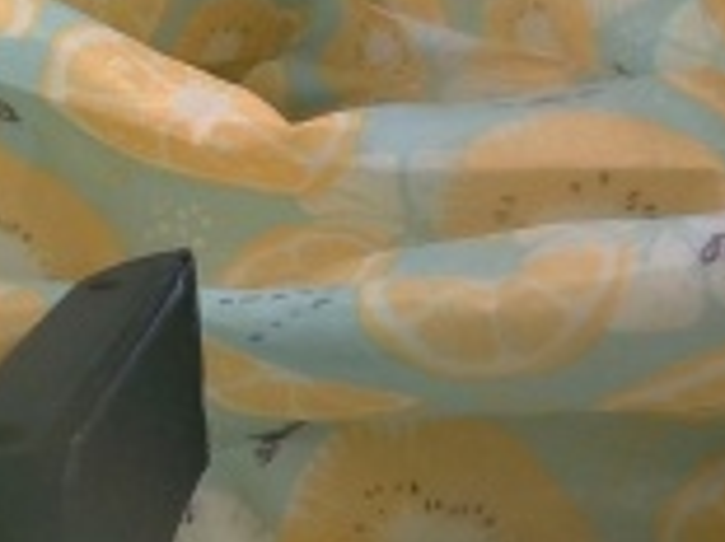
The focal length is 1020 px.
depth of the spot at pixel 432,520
around 0.156m
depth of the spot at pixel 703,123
around 0.158m
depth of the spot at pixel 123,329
around 0.084m
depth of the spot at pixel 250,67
around 0.263m
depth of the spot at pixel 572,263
around 0.128m
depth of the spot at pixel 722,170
around 0.154m
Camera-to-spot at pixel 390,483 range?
around 0.158m
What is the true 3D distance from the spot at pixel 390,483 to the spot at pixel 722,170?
around 0.071m
